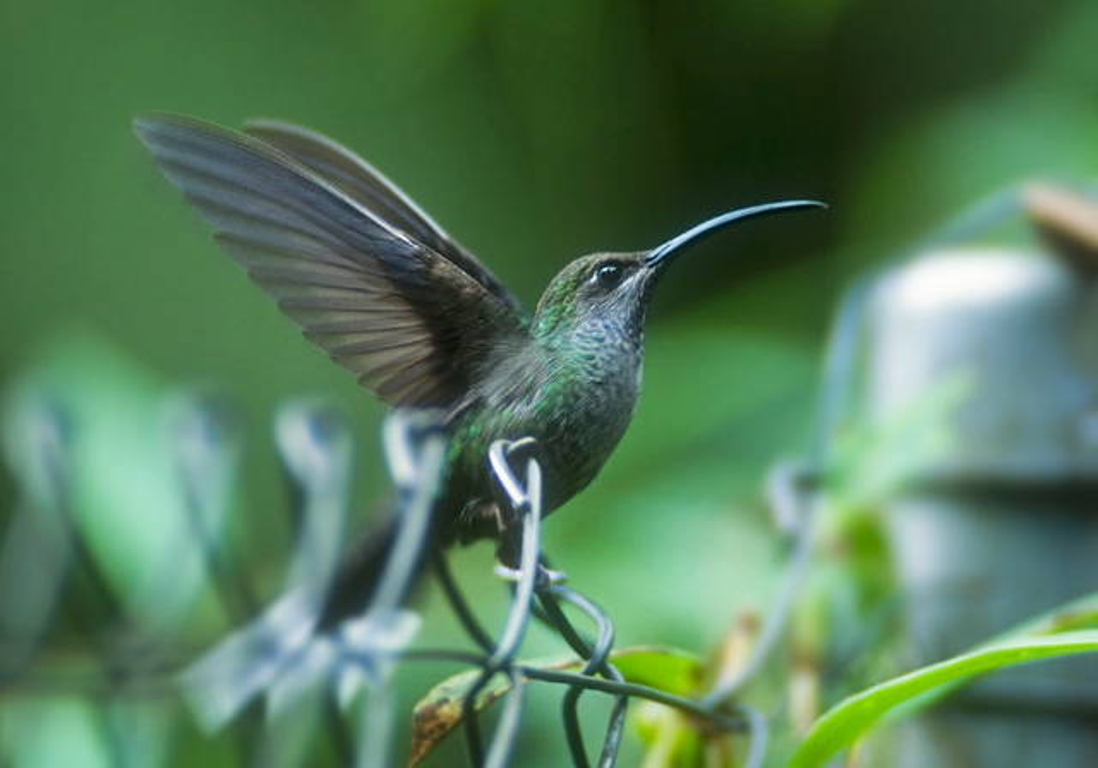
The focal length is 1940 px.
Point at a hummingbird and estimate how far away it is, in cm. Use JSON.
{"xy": [428, 314], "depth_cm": 29.8}
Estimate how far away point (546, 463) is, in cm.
28.9
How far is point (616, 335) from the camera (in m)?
0.30
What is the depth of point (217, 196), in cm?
28.6
